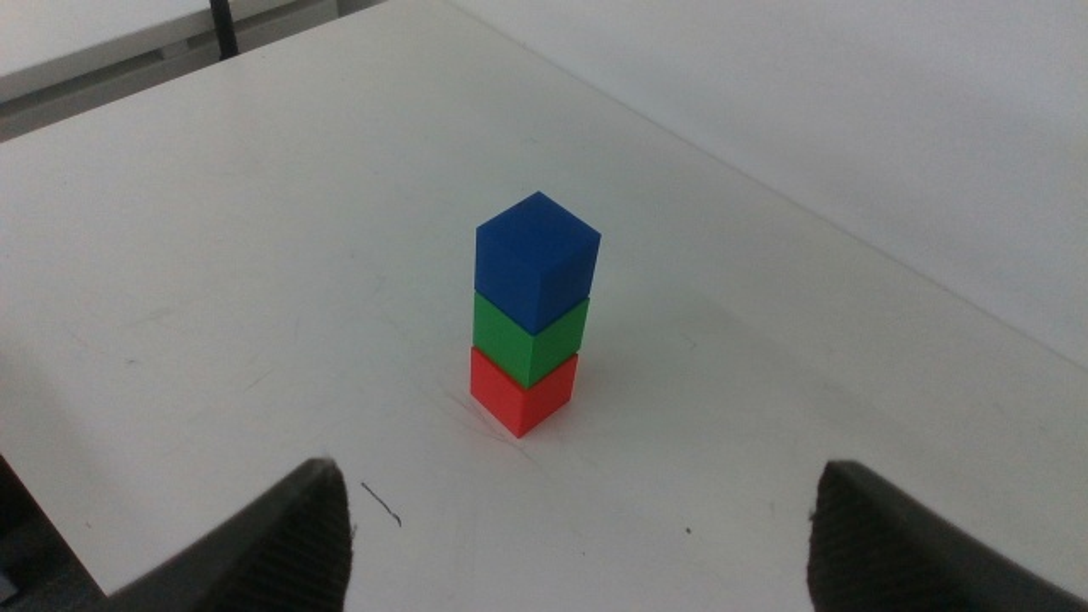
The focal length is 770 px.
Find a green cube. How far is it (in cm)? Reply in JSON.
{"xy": [527, 354], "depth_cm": 45.1}
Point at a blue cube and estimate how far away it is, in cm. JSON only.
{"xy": [538, 245], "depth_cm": 41.7}
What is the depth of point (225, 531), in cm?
9.1
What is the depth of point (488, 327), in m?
0.46
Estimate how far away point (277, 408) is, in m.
0.50
